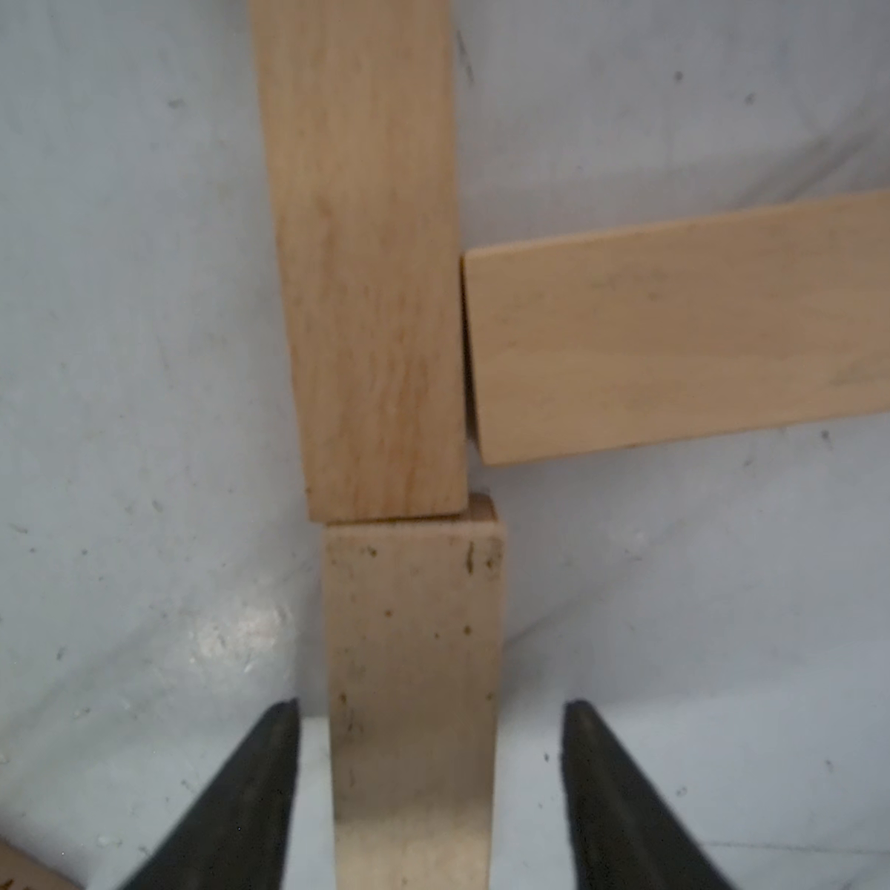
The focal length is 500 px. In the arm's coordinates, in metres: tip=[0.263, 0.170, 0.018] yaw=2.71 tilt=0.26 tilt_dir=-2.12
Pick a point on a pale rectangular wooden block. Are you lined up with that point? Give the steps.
Pale rectangular wooden block: at (414, 608)
Spot straight below the gripper: (434, 729)
Error right in the image ≈ -0.004 m
Error up in the image ≈ 0.029 m
Image right, in the arm's axes = (cos(yaw), sin(yaw)) = (cos(2.71), sin(2.71)) = (-0.908, 0.418)
Image up, in the arm's axes = (-sin(yaw), cos(yaw)) = (-0.418, -0.908)
Move = error right × image right + error up × image up = -0.004 × (-0.908, 0.418) + 0.029 × (-0.418, -0.908) = (-0.008, -0.028) m
Target = tip + move = (0.263, 0.170) + (-0.008, -0.028) = (0.255, 0.142) m
Distance to move = √((-0.008)² + (-0.028)²) = 0.029 m
Lined up (within 0.02 m)? 0.029 ≥ 0.02, so no
